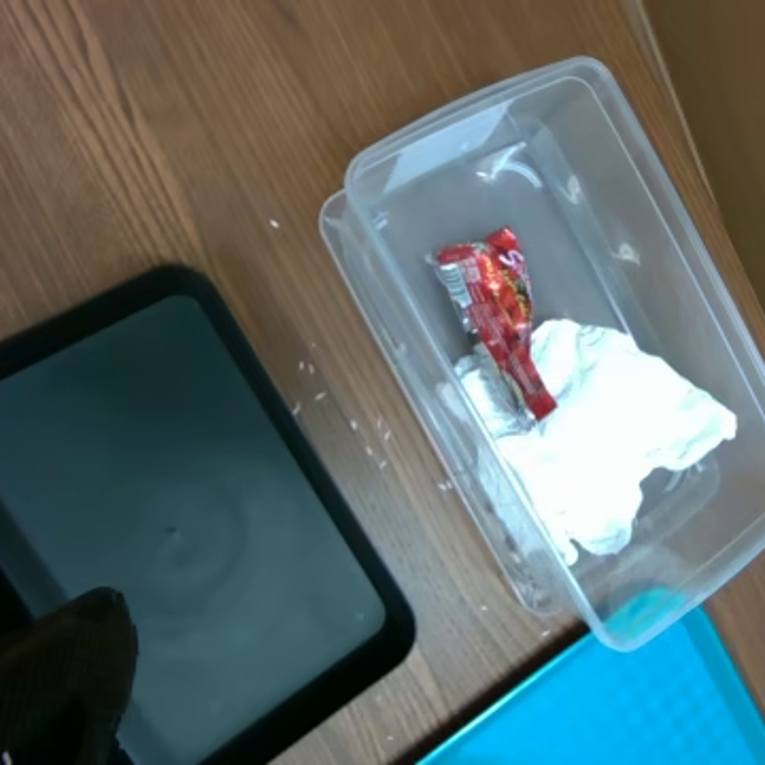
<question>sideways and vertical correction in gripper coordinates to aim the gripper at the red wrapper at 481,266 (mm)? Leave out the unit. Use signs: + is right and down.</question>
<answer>[8, 64]</answer>
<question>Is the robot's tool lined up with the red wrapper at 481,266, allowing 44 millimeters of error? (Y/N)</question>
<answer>N</answer>
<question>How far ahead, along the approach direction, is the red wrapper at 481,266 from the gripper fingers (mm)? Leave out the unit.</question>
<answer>387</answer>
